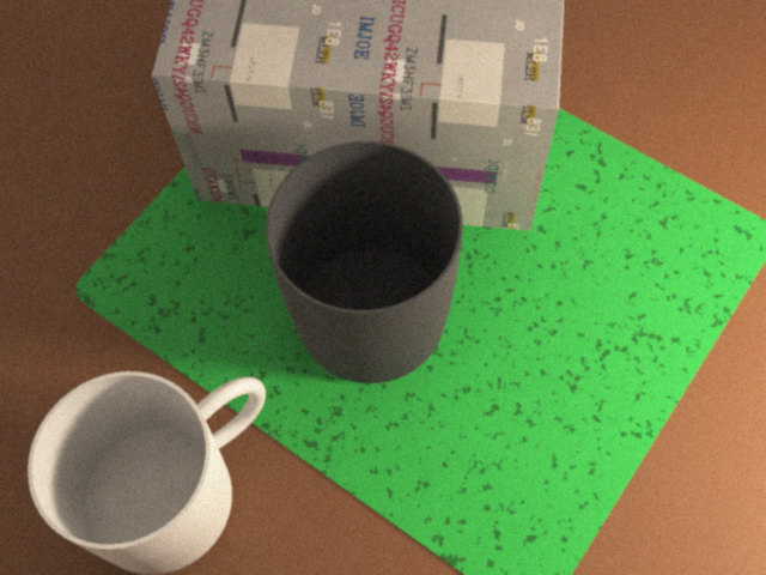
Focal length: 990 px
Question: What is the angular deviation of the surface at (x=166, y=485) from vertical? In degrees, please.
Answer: Approximately 90°.

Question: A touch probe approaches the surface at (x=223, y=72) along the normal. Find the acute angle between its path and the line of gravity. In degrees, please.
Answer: Approximately 0°.

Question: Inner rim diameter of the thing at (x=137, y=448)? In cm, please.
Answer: Approximately 9.5 cm.

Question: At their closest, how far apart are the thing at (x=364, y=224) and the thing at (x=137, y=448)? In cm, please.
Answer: Approximately 4.1 cm.

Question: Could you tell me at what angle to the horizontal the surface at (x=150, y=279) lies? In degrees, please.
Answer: Approximately 0°.

